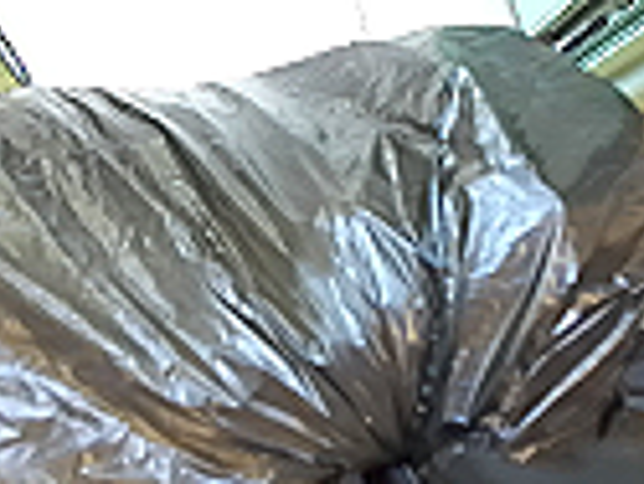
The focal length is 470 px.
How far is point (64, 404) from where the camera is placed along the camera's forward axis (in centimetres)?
12.4

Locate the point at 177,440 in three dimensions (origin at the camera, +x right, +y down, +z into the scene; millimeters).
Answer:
(-37, 51, 120)

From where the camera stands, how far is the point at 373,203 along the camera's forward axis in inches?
5.16

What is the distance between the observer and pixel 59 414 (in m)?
0.123

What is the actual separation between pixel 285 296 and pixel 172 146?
0.217 ft

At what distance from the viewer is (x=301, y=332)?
0.122 metres

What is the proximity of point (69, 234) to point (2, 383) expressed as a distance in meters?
0.044

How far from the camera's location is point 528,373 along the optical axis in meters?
0.123

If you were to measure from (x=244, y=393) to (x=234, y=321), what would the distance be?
19 mm

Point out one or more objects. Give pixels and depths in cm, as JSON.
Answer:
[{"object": "black trash bag", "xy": [270, 260], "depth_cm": 13.0}]

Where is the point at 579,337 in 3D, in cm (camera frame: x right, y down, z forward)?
(7.0, 2.6, 12.7)

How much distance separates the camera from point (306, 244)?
130mm

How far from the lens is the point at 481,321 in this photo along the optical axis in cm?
12.3

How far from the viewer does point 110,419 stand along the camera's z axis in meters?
0.122

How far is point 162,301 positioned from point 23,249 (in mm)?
47
